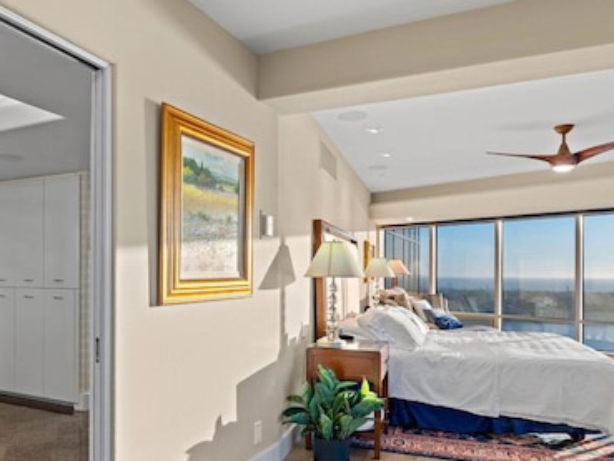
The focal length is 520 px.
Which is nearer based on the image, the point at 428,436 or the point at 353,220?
the point at 428,436

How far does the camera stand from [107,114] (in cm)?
211

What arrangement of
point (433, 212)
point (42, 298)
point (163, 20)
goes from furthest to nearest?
point (433, 212) → point (42, 298) → point (163, 20)

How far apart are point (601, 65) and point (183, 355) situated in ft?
8.54

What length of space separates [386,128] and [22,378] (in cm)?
440

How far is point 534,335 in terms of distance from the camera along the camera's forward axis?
18.4ft

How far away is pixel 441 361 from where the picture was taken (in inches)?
167

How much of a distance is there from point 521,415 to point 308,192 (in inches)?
94.3

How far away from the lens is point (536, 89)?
4.21 metres

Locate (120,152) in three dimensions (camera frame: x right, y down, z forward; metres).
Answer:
(-0.78, -0.32, 2.13)

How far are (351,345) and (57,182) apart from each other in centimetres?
335

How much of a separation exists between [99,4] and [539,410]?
394cm

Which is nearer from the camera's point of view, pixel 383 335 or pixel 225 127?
pixel 225 127

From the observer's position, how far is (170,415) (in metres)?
2.34

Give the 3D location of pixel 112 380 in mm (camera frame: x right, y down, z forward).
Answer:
(-801, 616, 2015)

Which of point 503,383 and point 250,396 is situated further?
point 503,383

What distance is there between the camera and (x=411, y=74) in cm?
298

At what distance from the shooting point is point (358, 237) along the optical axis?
22.6 feet

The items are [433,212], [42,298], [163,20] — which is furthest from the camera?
[433,212]

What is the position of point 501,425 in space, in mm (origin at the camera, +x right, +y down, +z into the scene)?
(1533, 1560, 4203)

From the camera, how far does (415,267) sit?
9579mm

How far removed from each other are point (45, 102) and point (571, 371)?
4097 millimetres

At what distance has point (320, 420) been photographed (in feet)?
10.8
